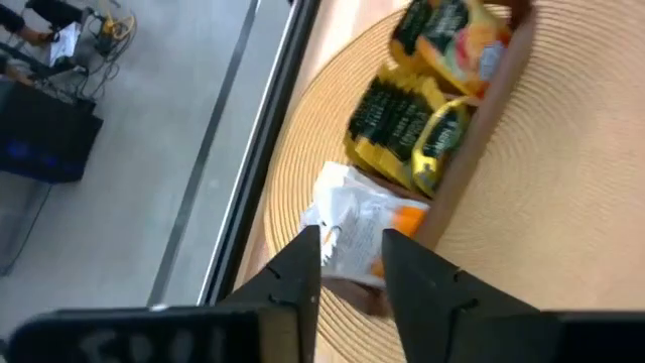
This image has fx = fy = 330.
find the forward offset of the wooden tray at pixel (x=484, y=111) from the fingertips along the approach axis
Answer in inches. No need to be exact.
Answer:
5 inches
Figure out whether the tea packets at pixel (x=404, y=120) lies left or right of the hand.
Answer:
Right
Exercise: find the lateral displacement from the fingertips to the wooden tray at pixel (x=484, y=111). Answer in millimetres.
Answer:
98 millimetres right
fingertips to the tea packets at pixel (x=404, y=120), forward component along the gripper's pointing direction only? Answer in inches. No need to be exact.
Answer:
5 inches
